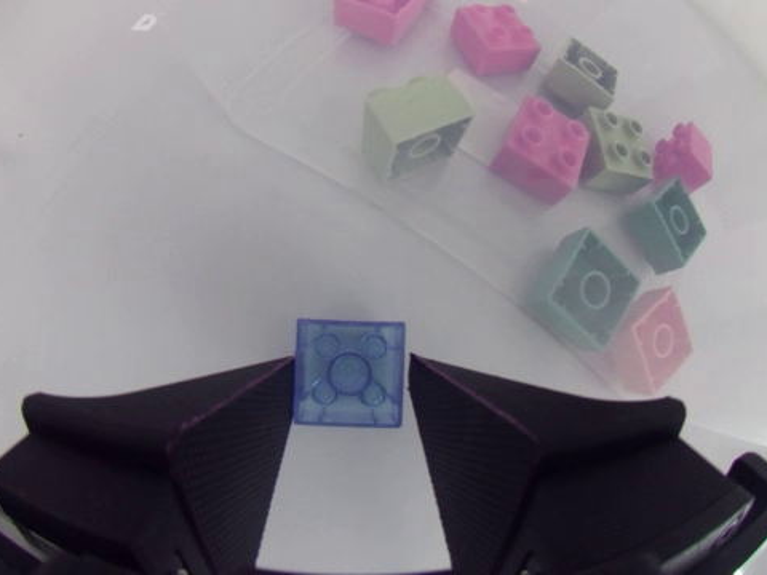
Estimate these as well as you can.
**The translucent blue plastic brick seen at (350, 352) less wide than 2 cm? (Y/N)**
N

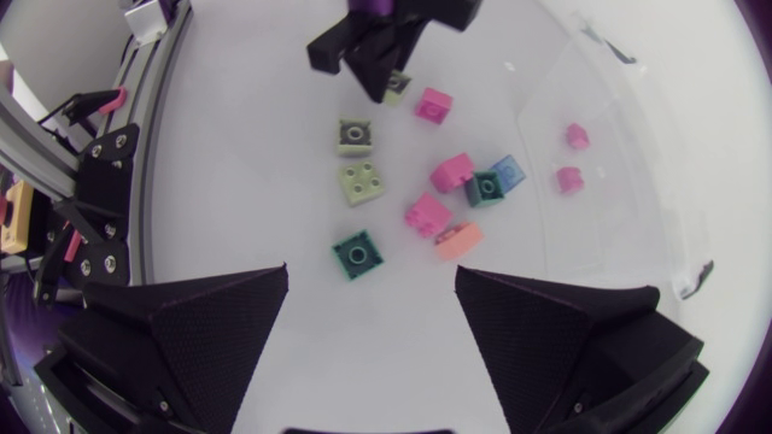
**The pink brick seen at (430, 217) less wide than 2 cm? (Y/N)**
N

